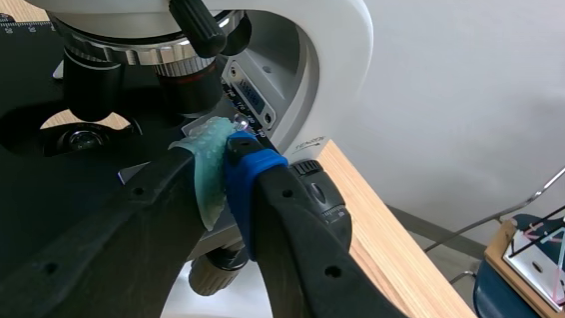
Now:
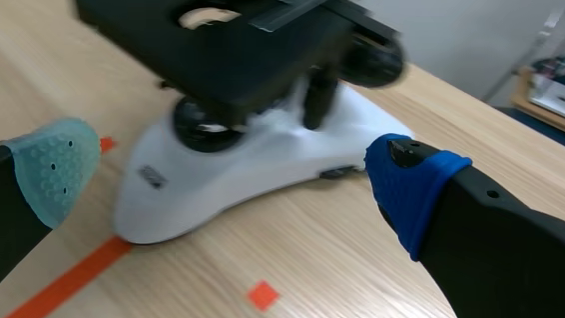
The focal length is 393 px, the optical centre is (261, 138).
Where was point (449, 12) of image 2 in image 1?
[454, 134]
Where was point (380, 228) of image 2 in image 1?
out of view
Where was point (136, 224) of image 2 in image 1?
out of view
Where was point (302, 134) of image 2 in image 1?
hidden
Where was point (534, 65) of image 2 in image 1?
[518, 220]
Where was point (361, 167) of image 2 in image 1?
out of view
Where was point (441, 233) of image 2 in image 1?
on the gripper
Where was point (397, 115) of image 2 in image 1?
hidden
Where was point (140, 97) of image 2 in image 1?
hidden
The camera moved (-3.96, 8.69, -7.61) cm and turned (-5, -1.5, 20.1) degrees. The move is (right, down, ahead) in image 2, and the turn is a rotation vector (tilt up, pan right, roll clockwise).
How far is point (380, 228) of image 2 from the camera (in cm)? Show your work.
Same point in image 1: out of view, so can't triangulate
Estimated depth: about 37.1 cm
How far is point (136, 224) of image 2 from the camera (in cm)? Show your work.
Same point in image 1: out of view, so can't triangulate
Estimated depth: about 31.2 cm
